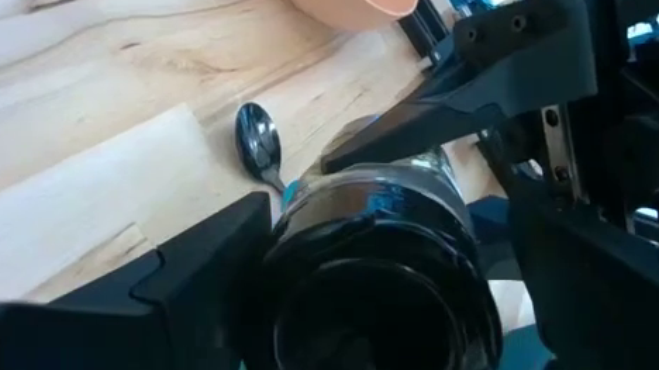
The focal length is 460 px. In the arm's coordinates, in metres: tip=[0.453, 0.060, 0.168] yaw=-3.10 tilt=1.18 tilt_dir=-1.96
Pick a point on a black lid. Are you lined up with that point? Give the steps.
Black lid: pixel (375, 296)
Going straight down, the gripper lands at: (398, 211)
Offset right in the picture: about -0.020 m
Offset up in the picture: about -0.027 m
Picture right, in the arm's axes = (cos(yaw), sin(yaw)) = (cos(-3.10), sin(-3.10)) = (-0.999, -0.042)
Picture up, in the arm's axes = (-sin(yaw), cos(yaw)) = (0.042, -0.999)
Move = offset right * picture right + offset up * picture up = -0.020 * (-0.999, -0.042) + (-0.027) * (0.042, -0.999) = (0.019, 0.028) m
Goal = tip + move = (0.453, 0.060) + (0.019, 0.028) = (0.472, 0.088) m
Distance to move = sqrt(0.019^2 + 0.028^2) = 0.034 m
Lined up (within 0.02 m)? 0.034 >= 0.02, so no
